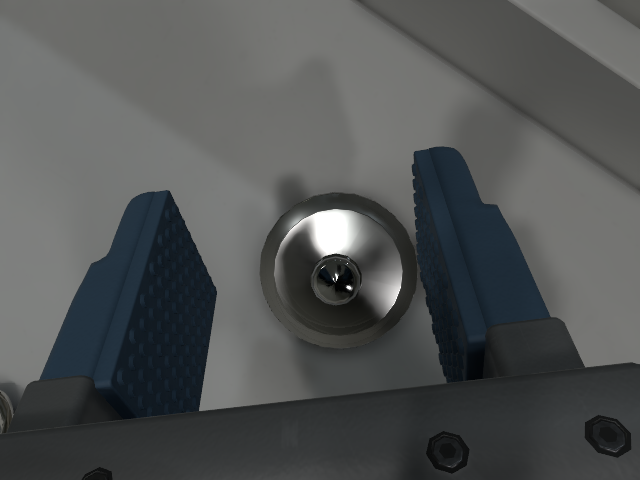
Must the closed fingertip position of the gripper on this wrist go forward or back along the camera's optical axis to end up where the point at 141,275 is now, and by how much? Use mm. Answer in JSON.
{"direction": "back", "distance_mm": 30}

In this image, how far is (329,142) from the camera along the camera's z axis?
21.8 cm

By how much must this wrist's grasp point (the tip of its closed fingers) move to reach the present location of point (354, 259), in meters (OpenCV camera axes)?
(0.018, 0.011, 0.083)

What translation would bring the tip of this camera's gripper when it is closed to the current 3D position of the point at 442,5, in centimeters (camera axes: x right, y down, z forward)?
(4.3, -7.1, 3.1)

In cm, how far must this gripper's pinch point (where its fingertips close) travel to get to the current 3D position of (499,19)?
8.3

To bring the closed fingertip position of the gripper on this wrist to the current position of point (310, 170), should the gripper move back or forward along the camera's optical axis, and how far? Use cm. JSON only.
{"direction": "forward", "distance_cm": 8.8}

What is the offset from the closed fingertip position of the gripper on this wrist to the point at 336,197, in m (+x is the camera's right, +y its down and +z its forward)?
(0.011, -0.015, 0.084)

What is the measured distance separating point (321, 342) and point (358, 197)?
0.06 metres

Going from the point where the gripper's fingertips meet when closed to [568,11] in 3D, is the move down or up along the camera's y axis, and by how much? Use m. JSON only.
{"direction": "up", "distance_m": 0.056}

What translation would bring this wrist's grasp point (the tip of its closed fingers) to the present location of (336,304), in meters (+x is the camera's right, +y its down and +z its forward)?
(0.011, 0.028, 0.069)

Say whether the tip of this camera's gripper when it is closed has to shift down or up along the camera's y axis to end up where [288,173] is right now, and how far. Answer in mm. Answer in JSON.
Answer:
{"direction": "up", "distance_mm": 26}

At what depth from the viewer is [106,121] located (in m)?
0.22

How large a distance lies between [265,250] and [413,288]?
0.07 m

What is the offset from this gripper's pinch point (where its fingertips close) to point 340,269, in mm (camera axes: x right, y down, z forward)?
(12, 14, 66)

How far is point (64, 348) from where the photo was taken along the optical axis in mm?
89

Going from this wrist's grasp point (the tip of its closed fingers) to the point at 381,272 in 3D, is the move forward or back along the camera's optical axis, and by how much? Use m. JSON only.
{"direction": "forward", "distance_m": 0.083}

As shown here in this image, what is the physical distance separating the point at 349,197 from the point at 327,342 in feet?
0.21

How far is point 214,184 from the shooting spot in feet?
0.73

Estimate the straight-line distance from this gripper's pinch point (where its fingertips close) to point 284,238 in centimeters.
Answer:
8.6

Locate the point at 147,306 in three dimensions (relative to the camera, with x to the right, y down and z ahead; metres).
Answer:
(-0.033, 0.013, 0.100)
